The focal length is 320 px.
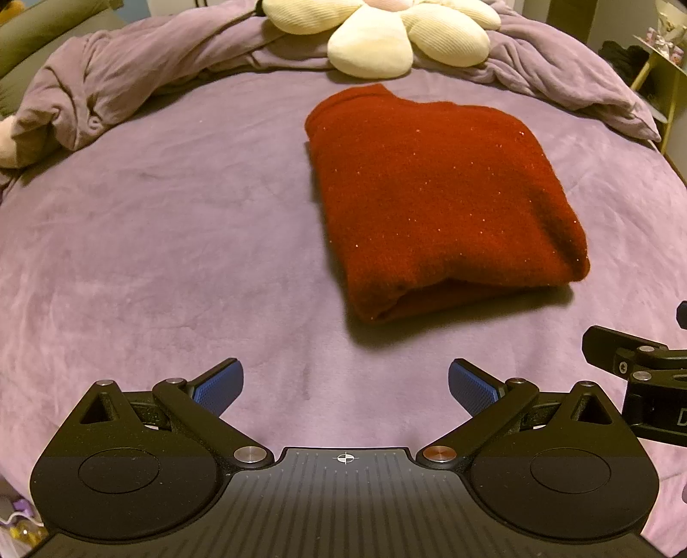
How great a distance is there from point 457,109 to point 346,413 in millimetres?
324

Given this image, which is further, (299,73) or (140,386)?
(299,73)

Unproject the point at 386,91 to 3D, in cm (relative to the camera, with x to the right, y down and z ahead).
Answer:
(5.2, -23.5, 34.1)

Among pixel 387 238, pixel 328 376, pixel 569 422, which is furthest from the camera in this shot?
pixel 328 376

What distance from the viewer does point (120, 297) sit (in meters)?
0.28

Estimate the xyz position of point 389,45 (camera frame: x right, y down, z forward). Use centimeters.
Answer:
(8.1, -43.0, 45.9)

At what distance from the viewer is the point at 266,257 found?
29.6 cm

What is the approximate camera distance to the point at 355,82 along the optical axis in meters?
0.49

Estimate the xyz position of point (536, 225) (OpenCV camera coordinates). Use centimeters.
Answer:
(15.6, -4.7, 22.5)

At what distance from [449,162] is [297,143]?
240mm

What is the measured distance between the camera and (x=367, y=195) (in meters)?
0.23

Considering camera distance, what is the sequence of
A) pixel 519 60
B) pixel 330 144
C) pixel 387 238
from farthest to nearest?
1. pixel 519 60
2. pixel 330 144
3. pixel 387 238

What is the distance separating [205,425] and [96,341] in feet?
0.94

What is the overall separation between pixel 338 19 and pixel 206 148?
0.37 m

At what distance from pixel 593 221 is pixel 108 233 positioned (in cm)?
61.5

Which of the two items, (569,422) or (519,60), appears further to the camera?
(519,60)

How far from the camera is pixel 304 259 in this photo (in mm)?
291

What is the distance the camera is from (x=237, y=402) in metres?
0.23

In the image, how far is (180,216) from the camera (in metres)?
0.34

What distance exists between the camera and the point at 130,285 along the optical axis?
28.6cm

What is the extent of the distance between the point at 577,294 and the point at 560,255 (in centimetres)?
6.6

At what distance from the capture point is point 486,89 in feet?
1.56
